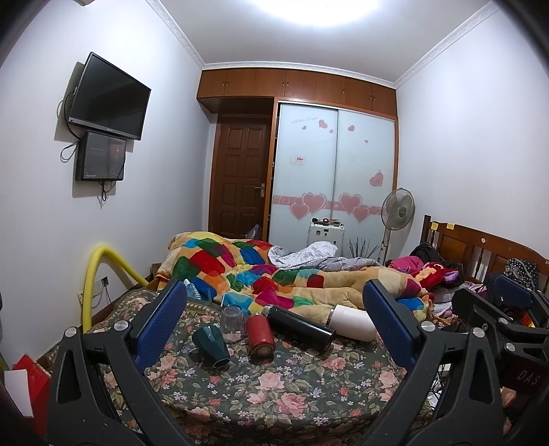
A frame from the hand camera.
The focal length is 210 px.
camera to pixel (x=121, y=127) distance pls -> about 1.04 meters
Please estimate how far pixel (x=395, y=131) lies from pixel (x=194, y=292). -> about 2.71 meters
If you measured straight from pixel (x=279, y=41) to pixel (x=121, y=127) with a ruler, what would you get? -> about 1.75 meters
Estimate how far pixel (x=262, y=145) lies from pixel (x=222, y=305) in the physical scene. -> about 2.55 meters
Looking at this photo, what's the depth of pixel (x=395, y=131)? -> about 2.17 meters
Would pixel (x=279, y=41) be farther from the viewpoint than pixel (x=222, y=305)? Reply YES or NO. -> YES
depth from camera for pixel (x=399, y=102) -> about 2.03 meters
